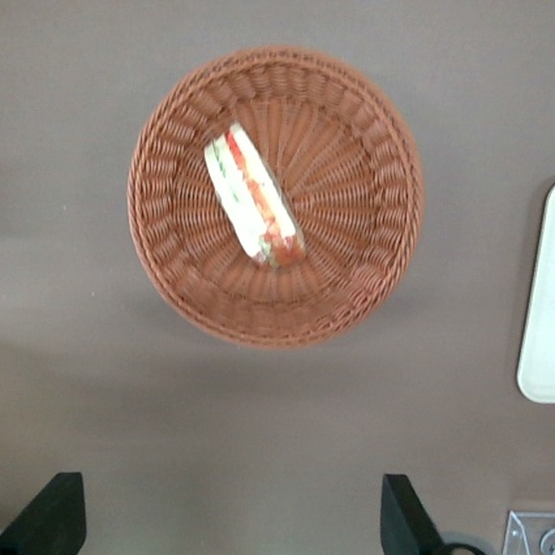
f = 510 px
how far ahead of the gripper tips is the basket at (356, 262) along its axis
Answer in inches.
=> I'd say 16in.
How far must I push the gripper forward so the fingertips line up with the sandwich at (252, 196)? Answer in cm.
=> 32cm along the approach axis.
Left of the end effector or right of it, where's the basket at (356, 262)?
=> Confirmed: right.
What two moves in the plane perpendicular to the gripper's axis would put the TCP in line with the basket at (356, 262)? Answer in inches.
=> Move 4in right and 2in up.
